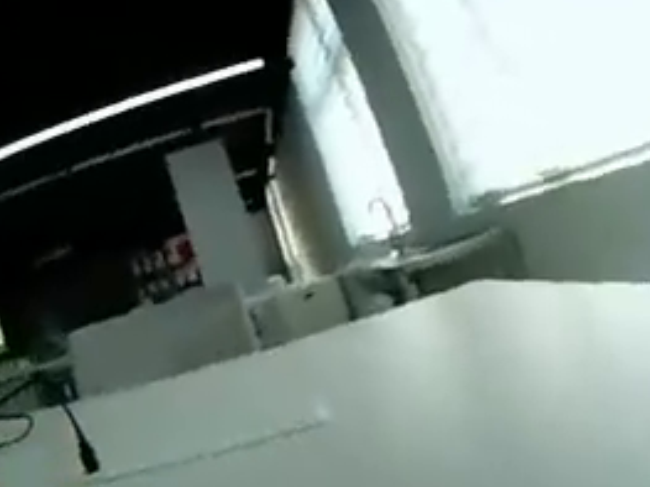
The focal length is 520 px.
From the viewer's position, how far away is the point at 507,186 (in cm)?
181.1

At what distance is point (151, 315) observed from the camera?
1.18 metres

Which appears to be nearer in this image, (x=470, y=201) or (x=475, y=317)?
(x=475, y=317)

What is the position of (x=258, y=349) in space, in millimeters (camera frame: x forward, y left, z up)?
(1134, 144, -234)

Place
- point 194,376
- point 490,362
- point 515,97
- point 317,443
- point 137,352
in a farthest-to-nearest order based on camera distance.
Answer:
1. point 515,97
2. point 137,352
3. point 194,376
4. point 490,362
5. point 317,443

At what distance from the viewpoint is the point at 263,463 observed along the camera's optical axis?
1.369ft

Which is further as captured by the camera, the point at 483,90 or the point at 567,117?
the point at 483,90

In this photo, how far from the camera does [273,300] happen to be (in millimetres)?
3106

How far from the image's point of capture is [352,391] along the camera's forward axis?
572mm

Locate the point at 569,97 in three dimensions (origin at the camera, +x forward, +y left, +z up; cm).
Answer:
(135.5, -71.4, 41.7)

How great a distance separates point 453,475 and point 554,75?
1383mm

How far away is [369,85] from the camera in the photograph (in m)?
2.67

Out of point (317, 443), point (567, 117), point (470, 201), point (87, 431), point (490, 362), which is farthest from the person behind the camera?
point (470, 201)

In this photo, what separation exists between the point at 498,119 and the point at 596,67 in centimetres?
56.4

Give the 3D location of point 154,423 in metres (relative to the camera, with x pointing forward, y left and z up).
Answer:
(0.639, 0.221, -0.240)

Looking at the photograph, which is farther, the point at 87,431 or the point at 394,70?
the point at 394,70

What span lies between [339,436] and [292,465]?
0.06m

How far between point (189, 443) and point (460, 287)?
68.2 cm

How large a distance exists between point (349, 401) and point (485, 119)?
5.055ft

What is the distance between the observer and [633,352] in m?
0.40

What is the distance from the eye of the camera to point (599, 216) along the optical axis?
1315 mm

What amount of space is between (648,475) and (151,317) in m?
1.12

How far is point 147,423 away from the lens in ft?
2.12
